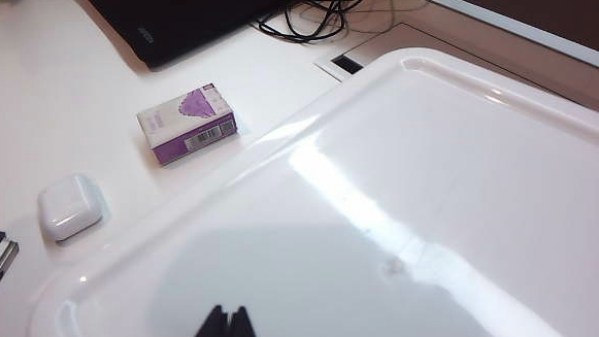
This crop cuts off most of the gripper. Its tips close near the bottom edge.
<question>How close are the fingertips to the white-and-purple box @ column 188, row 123, distance-wise? In mm, please.</question>
<answer>Around 314 millimetres to the white-and-purple box.</answer>
<question>Is the white oblong case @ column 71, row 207 on the gripper's right or left side?</question>
<answer>Confirmed: left.</answer>
<question>Along the direction of approach, how far does the white oblong case lie ahead of the tips? In mm, please.</question>
<answer>217 millimetres more.</answer>
